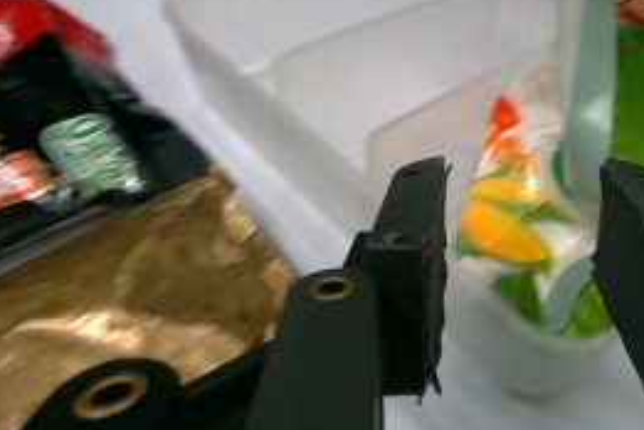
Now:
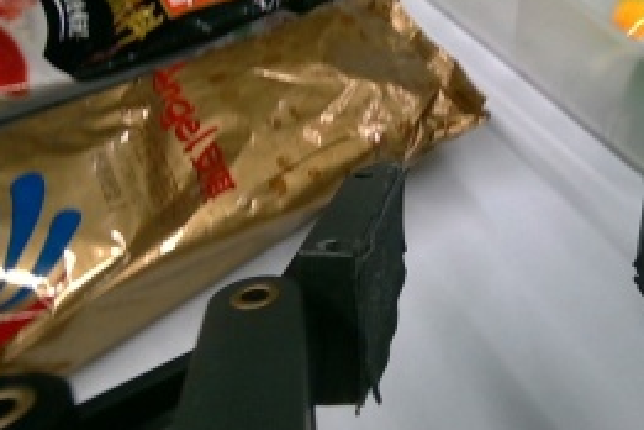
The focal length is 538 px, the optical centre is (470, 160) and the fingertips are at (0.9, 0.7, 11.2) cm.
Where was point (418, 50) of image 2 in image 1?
[249, 261]
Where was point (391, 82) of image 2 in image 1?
[208, 321]
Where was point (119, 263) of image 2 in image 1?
out of view
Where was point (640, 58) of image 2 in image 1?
[480, 299]
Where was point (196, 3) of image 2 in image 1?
out of view
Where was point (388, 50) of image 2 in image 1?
[212, 266]
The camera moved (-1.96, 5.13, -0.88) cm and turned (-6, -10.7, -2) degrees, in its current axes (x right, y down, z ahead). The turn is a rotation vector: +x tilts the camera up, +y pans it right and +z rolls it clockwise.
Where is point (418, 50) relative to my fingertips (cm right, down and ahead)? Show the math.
Match in image 1: (249, 261)
Lens distortion: small
With the camera's turn undone = (249, 261) rotated by (6, 10.7, 2) degrees = (359, 194)
Disparity in y = 194 - 50 = 144 px
Pixels from centre = 194 - 160 = 34 px
Depth = (focal length * move down - pixels from centre * move ahead) / disparity = (538 * 5.13 - 34 * (-0.88)) / 144 = (2759.94 - (-29.92)) / 144 = 2789.86 / 144 = 19.4 cm
Right of the camera = (x - centre x) * depth / focal length = (418 - 470) * 19.4 / 538 = -1.9 cm
Down from the camera = (y - centre y) * depth / focal length = (50 - 160) * 19.4 / 538 = -4.0 cm
From the fingertips = (right, down, depth) - fingertips = (-1.9, -4.0, 19.4) - (0.9, 0.7, 11.2) = (-2.8, -4.7, 8.2) cm
Between the fingers? no
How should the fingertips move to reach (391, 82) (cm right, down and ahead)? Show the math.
Match in image 1: (208, 321)
Lens distortion: small
With the camera's turn undone = (208, 321) rotated by (6, 10.7, 2) degrees = (324, 246)
Disparity in y = 246 - 82 = 164 px
Pixels from centre = 246 - 160 = 86 px
Depth = (focal length * move down - pixels from centre * move ahead) / disparity = (538 * 5.13 - 86 * (-0.88)) / 164 = (2759.94 - (-75.68)) / 164 = 2835.62 / 164 = 17.3 cm
Right of the camera = (x - centre x) * depth / focal length = (391 - 470) * 17.3 / 538 = -2.5 cm
Down from the camera = (y - centre y) * depth / focal length = (82 - 160) * 17.3 / 538 = -2.5 cm
From the fingertips = (right, down, depth) - fingertips = (-2.5, -2.5, 17.3) - (0.9, 0.7, 11.2) = (-3.4, -3.2, 6.1) cm
Between the fingers? no
